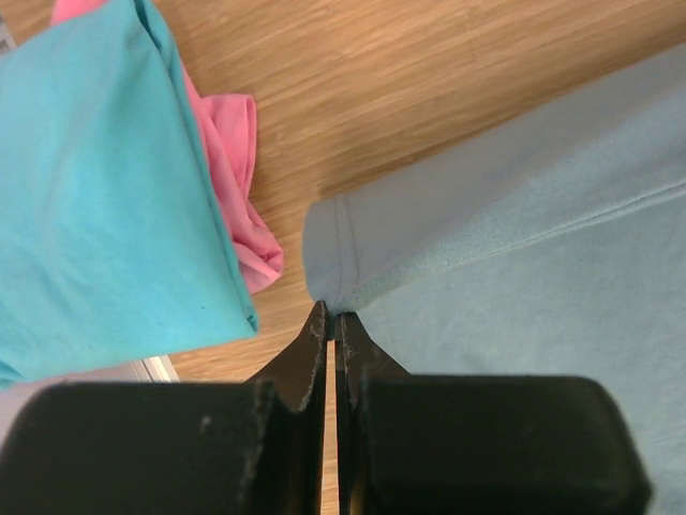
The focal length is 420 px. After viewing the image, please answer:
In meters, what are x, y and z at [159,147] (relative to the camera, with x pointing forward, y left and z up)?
(0.226, 0.100, 0.061)

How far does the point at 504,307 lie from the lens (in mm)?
289

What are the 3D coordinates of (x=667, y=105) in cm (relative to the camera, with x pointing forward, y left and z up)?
(21.1, -16.4, 7.8)

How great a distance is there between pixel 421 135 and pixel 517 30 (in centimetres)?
7.8

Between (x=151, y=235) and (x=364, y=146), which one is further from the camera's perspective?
(x=364, y=146)

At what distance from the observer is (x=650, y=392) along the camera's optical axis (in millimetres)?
287

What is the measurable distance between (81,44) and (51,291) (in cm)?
14.7

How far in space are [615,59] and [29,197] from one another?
35.8 cm

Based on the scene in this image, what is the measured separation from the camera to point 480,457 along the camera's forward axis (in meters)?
0.030

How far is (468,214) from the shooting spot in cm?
22.1

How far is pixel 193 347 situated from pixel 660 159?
0.291m

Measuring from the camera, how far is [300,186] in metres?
0.285

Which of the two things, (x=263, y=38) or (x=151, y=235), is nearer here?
(x=151, y=235)

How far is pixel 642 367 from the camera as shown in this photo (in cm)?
28.4

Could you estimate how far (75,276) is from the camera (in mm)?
251

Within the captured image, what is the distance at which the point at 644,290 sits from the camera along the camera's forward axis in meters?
0.270

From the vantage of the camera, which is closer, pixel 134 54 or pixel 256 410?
pixel 256 410

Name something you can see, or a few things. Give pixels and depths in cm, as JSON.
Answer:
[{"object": "folded turquoise shirt", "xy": [98, 205], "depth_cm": 23.6}, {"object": "pink shirt", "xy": [238, 182], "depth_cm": 27.1}]
